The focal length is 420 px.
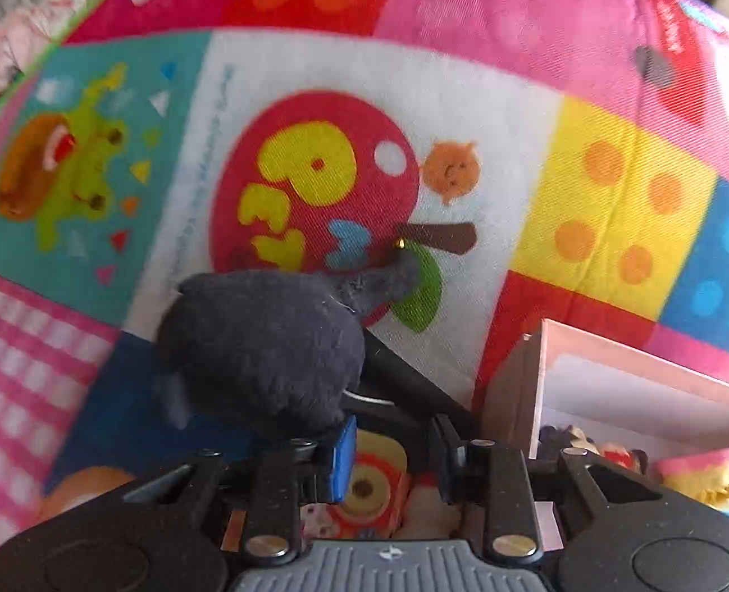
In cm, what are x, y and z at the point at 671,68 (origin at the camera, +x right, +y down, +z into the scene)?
(16.3, -12.9, 15.7)

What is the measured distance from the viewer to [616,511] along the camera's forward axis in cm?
5.6

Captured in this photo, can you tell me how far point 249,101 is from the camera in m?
0.209

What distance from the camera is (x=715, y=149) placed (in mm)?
162

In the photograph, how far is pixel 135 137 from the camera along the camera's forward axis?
22.1 centimetres

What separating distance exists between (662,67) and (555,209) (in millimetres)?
109

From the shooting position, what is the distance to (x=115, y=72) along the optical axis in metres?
0.221

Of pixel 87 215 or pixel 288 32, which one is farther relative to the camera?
pixel 87 215

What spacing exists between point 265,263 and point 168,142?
3.92 inches

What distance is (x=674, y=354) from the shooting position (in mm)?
198

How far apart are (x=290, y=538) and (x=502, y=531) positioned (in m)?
0.034

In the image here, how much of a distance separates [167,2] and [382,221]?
21.9cm

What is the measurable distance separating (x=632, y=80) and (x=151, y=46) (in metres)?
0.288

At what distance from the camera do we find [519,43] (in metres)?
0.173

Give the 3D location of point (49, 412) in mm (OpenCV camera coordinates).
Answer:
(-158, 54, 158)

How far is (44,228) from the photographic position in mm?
217

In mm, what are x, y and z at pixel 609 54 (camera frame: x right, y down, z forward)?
(123, -129, 164)

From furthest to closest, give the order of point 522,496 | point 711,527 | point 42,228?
point 42,228, point 522,496, point 711,527

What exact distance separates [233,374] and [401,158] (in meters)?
0.132

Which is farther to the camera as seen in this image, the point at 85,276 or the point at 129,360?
the point at 85,276

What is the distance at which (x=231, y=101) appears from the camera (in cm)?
21.0

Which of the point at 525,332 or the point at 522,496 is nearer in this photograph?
the point at 522,496

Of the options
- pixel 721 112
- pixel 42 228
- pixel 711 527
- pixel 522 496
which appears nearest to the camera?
pixel 711 527
